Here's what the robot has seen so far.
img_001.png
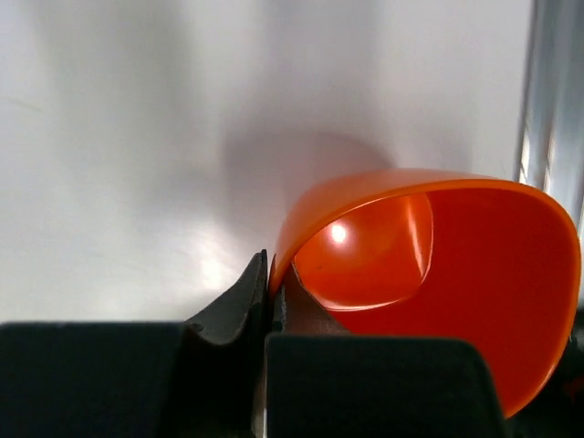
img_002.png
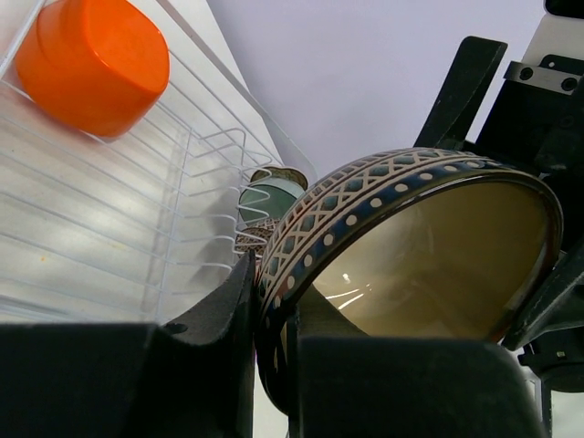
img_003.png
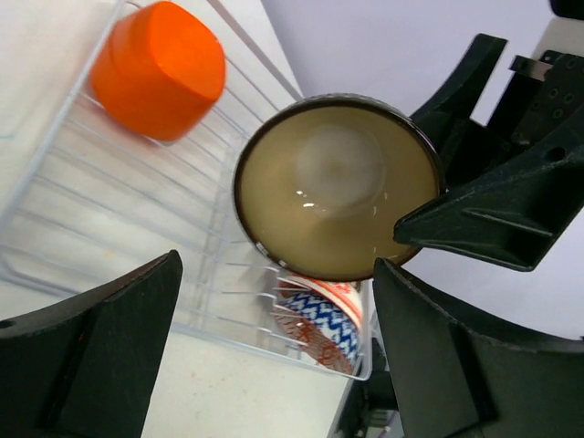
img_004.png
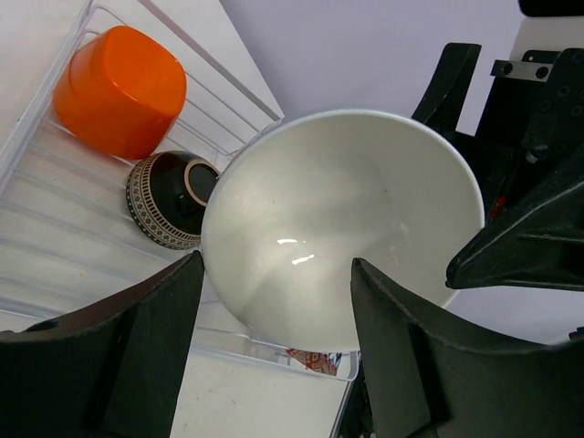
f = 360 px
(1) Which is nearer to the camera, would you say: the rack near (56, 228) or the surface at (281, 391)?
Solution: The rack near (56, 228)
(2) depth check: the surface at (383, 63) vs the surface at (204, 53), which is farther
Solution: The surface at (383, 63)
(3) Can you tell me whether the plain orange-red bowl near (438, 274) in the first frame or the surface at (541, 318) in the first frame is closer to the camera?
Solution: The surface at (541, 318) in the first frame
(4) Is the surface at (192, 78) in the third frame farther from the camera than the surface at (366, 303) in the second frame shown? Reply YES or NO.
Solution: YES
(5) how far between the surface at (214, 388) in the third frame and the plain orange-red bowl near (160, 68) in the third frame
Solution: 0.320 meters
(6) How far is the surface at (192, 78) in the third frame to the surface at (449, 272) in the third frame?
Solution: 0.690 meters
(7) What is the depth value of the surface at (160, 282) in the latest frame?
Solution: 0.109 meters
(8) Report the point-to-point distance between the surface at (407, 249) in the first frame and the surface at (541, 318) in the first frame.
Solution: 0.070 meters
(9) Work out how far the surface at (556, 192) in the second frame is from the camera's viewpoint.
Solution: 0.184 meters
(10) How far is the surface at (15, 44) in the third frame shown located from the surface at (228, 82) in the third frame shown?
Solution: 0.268 meters
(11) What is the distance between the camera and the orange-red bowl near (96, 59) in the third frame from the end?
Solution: 0.275 meters
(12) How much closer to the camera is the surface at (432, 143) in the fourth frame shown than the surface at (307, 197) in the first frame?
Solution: 0.071 meters
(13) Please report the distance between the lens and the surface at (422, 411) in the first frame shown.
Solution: 0.029 meters
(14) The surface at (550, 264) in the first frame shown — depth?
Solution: 0.131 meters
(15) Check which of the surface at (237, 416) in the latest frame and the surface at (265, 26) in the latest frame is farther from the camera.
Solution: The surface at (265, 26) in the latest frame
